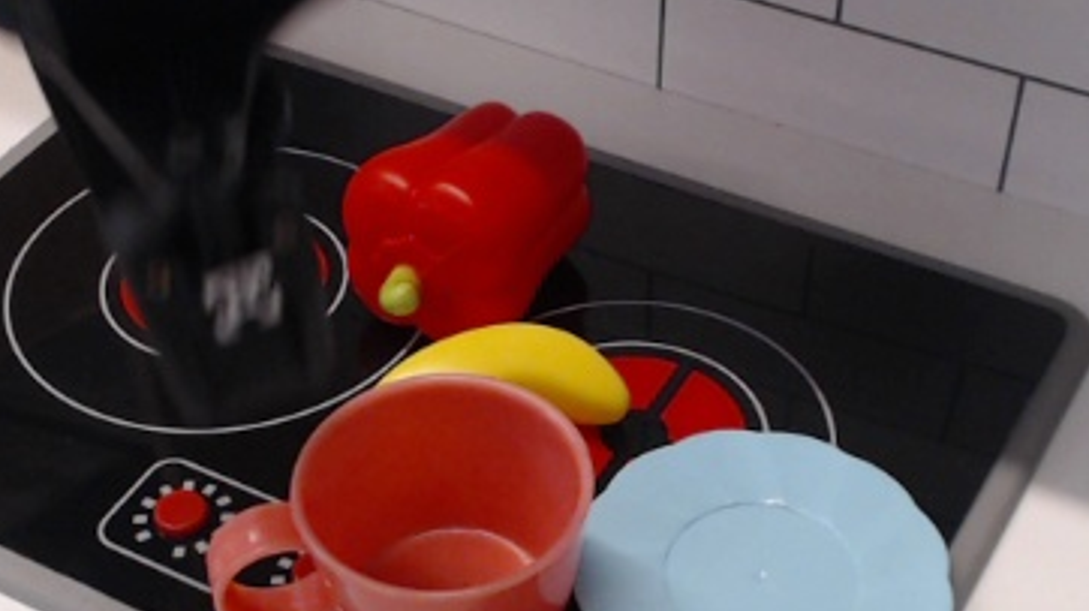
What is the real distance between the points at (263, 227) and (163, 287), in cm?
1.8
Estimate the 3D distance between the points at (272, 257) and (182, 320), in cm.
1.7
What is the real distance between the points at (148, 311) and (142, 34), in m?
0.04
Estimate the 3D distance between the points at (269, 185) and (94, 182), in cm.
8.1
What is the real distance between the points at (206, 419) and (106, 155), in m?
0.07
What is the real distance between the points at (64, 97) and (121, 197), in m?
0.03
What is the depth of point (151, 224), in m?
0.27
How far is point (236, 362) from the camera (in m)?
0.30
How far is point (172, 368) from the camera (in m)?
0.29
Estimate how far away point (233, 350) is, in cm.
30.3
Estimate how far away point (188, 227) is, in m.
0.27
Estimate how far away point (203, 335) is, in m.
0.30
